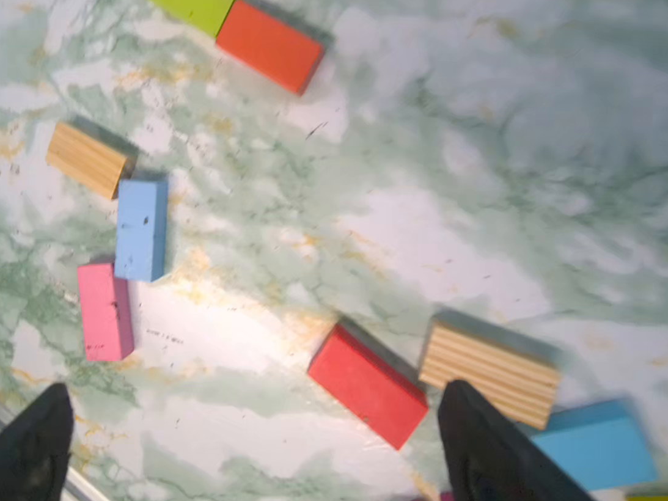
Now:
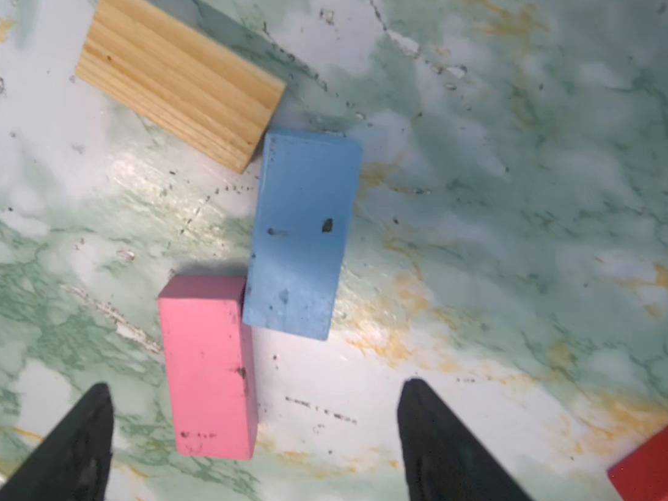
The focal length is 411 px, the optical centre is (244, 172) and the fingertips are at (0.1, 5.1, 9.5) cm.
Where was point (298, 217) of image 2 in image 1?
[134, 218]
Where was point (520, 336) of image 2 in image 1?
[252, 279]
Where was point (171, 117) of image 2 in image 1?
[83, 178]
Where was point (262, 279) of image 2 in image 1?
[121, 251]
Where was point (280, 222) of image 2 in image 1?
[126, 221]
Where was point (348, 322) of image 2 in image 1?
[173, 280]
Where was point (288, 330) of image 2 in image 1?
[134, 278]
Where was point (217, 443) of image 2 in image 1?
[104, 351]
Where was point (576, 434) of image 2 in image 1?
[291, 338]
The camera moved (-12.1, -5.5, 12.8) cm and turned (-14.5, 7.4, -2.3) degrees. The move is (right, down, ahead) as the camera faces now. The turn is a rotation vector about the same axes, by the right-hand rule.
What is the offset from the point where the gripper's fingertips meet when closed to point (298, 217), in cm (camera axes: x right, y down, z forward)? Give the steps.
Match in image 1: (134, 218)
Lens distortion: small
With the camera's turn undone = (134, 218) rotated by (14.5, -7.4, 2.3) degrees = (74, 107)
Disparity in x = 74 - 298 = -224 px
Pixels from centre = 74 - 244 = -170 px
Depth = (focal length * move right - pixels from centre * move ahead) / disparity = (411 * (-12.1) - (-170) * 12.8) / (-224) = (-4973.1 - (-2176)) / (-224) = -2797.1 / (-224) = 12.5 cm
Right of the camera = (x - centre x) * depth / focal length = (298 - 244) * 12.5 / 411 = 1.6 cm
Down from the camera = (y - centre y) * depth / focal length = (217 - 172) * 12.5 / 411 = 1.4 cm
From the fingertips = (right, down, depth) - fingertips = (1.6, 1.4, 12.5) - (0.1, 5.1, 9.5) = (1.5, -3.7, 3.0) cm
Between the fingers? no
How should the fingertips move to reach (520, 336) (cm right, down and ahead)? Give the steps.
Match in image 1: (252, 279)
Lens distortion: small
With the camera's turn undone = (252, 279) rotated by (14.5, -7.4, 2.3) degrees = (197, 172)
Disparity in x = 197 - 520 = -323 px
Pixels from centre = 197 - 244 = -47 px
Depth = (focal length * move right - pixels from centre * move ahead) / disparity = (411 * (-12.1) - (-47) * 12.8) / (-323) = (-4973.1 - (-601.6)) / (-323) = -4371.5 / (-323) = 13.5 cm
Right of the camera ~ 9.1 cm
Down from the camera ~ 5.0 cm
From the fingertips = (right, down, depth) - fingertips = (9.1, 5.0, 13.5) - (0.1, 5.1, 9.5) = (9.0, -0.1, 4.0) cm
Between the fingers? no
